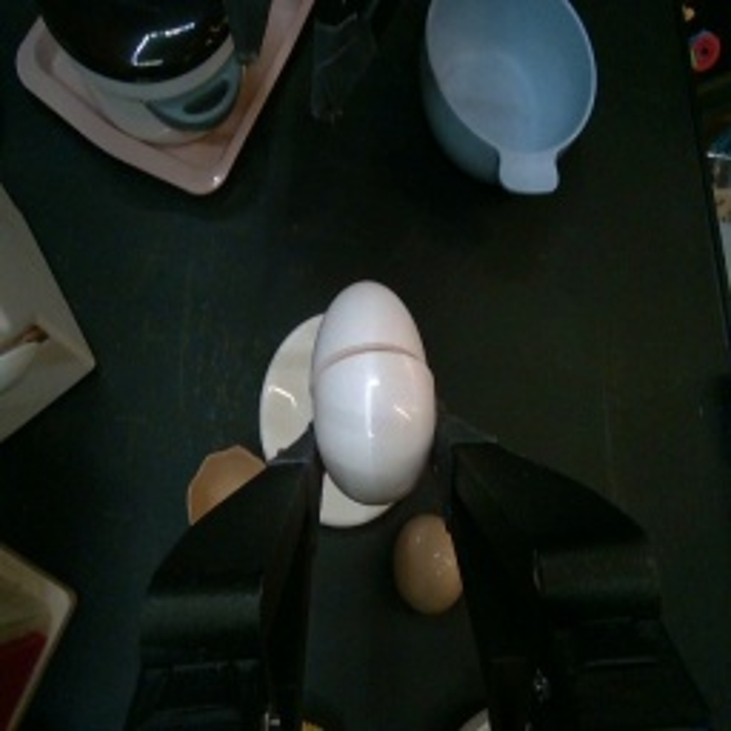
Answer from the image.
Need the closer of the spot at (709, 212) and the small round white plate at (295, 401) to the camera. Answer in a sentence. Between the spot at (709, 212) and the small round white plate at (295, 401), the one more in the foreground is the small round white plate at (295, 401).
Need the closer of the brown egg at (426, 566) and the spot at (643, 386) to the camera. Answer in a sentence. Between the brown egg at (426, 566) and the spot at (643, 386), the one more in the foreground is the brown egg at (426, 566).
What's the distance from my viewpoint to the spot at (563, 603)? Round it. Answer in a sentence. The distance between the lens and the spot at (563, 603) is 7 centimetres.
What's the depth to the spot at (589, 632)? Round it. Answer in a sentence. Measured from the camera, the spot at (589, 632) is 7 centimetres away.
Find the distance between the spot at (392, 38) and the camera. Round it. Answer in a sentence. The distance from the camera to the spot at (392, 38) is 34 centimetres.
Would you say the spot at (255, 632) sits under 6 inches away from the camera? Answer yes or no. Yes.
